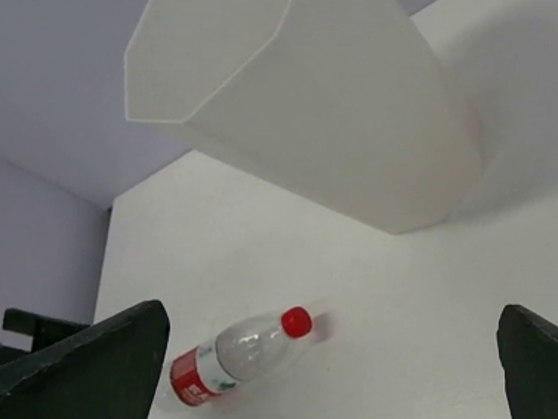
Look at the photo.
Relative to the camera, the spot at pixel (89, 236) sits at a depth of 108.5 centimetres.
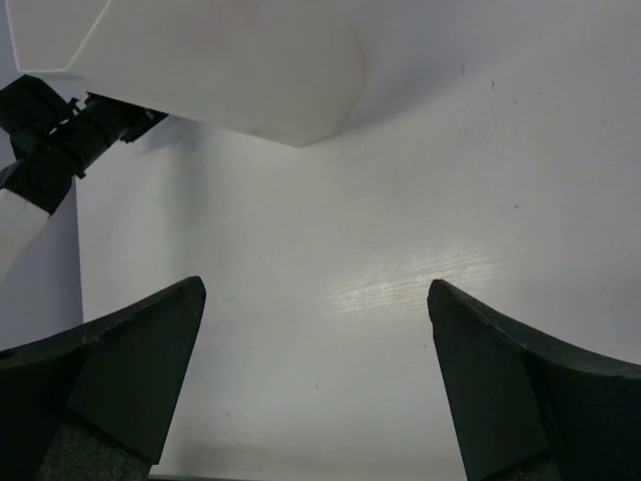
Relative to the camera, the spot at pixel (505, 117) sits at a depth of 37.0 centimetres.
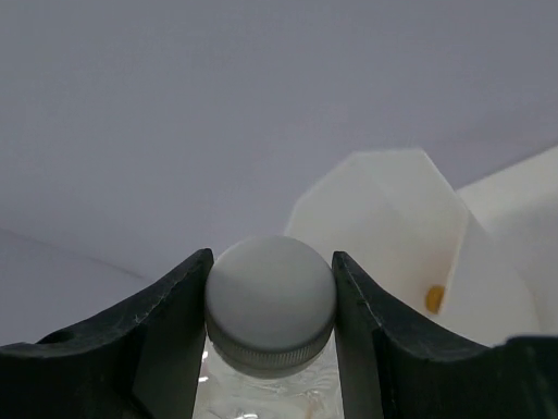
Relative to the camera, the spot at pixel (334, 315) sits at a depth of 13.0 centimetres.
